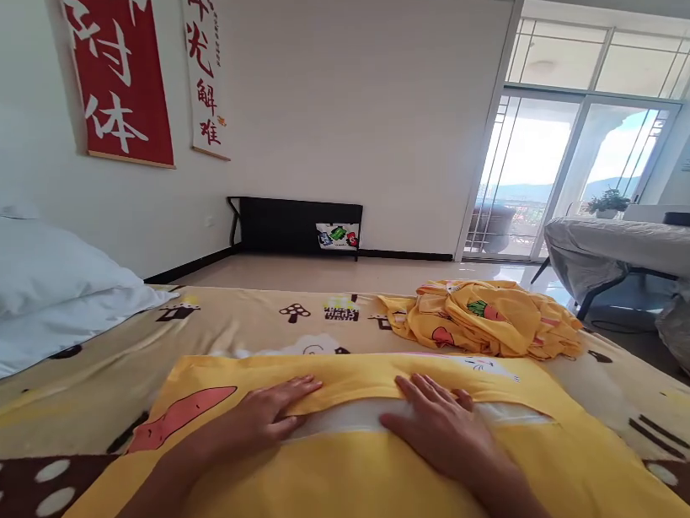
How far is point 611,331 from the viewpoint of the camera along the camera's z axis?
149.0 centimetres

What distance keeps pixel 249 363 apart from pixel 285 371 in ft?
0.331

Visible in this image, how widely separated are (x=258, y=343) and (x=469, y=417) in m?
0.492

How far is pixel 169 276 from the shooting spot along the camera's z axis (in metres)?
1.929

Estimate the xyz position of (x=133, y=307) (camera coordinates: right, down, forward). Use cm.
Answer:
(-56.2, 16.9, 77.3)

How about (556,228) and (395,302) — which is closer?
(395,302)

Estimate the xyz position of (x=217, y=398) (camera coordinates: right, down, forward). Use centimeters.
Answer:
(-17.8, 26.1, 40.1)

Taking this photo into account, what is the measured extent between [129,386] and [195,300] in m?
0.382

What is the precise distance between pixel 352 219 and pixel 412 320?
188.0 cm

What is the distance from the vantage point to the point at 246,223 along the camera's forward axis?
271.3 cm

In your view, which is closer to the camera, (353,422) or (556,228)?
(353,422)

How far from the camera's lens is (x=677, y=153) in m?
2.456

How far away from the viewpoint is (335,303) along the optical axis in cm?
86.4

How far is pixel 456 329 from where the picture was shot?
2.071 ft

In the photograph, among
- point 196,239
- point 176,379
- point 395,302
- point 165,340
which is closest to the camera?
point 176,379

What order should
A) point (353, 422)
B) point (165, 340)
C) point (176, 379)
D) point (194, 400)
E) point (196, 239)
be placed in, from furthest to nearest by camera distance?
point (196, 239), point (165, 340), point (176, 379), point (194, 400), point (353, 422)

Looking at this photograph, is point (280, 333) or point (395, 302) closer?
point (280, 333)

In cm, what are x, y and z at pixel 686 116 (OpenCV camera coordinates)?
(346.0, -191.9, 223.9)

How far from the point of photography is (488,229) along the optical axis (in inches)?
113.02

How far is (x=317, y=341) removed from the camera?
2.141ft

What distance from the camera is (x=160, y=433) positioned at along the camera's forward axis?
0.368m

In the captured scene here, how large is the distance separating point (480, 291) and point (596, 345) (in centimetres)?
31.6

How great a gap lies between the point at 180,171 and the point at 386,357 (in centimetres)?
197.4
